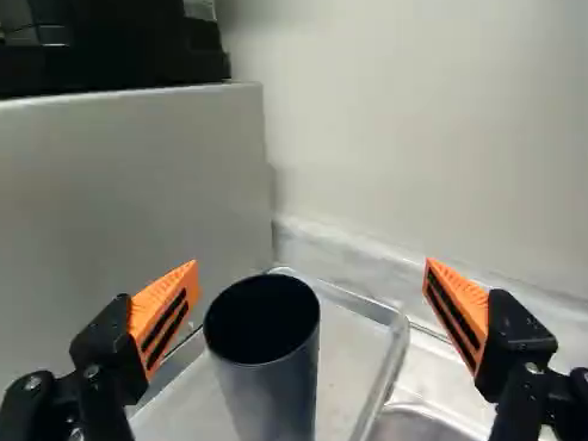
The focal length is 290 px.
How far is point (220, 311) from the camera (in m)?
0.228
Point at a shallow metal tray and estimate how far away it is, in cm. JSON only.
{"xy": [352, 352], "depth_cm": 37.6}
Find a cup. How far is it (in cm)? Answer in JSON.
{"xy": [264, 387], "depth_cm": 19.4}
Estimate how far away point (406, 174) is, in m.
0.385
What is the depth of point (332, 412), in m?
0.310
